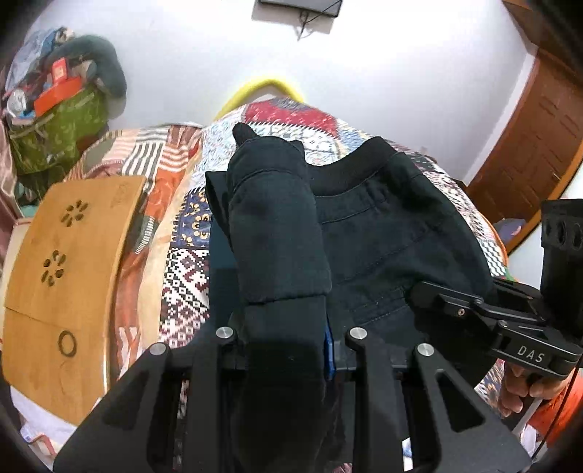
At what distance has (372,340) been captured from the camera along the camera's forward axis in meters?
0.072

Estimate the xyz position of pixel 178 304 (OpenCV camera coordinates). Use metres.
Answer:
(-0.145, 0.089, 0.252)

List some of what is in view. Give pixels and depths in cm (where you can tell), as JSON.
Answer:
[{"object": "patchwork quilt", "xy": [182, 262], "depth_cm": 29.6}, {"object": "wooden lap desk", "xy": [62, 277]}, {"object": "black pants", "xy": [383, 233]}]

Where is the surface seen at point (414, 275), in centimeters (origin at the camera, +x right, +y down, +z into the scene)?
(9.3, 3.1, 15.0)

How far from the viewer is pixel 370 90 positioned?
111.6cm

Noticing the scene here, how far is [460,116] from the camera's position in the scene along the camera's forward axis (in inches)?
49.83

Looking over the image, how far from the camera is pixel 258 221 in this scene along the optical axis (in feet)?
0.321

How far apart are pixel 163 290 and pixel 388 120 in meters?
1.603

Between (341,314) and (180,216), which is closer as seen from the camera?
(341,314)

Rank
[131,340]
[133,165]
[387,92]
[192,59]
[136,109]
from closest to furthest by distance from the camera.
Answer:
[131,340] → [133,165] → [192,59] → [136,109] → [387,92]

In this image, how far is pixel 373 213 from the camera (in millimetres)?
185

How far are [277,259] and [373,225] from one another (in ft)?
0.380

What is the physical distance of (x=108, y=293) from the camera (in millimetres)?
250

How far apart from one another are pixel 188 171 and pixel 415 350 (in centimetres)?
52.4

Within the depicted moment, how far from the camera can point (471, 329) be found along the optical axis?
0.106m

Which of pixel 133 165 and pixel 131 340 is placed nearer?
pixel 131 340

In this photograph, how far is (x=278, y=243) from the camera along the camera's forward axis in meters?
0.094

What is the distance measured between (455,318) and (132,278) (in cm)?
43.6
